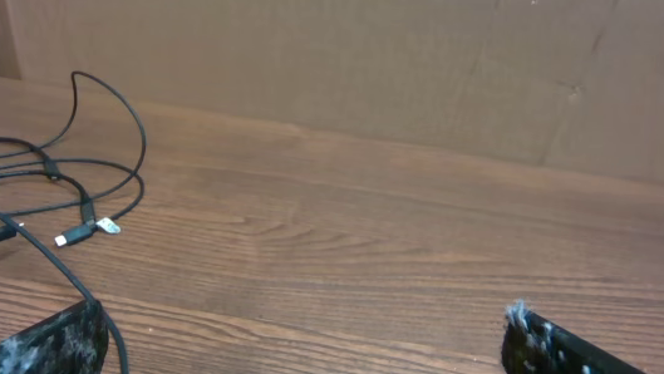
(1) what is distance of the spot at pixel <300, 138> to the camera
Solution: 57.7 cm.
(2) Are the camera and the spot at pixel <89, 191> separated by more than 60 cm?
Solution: No.
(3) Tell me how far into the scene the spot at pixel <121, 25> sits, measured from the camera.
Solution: 56.2 cm.
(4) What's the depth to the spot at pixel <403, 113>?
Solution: 60.5 cm.
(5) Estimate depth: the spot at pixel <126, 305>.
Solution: 28.9 cm.
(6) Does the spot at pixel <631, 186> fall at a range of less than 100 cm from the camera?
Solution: Yes.
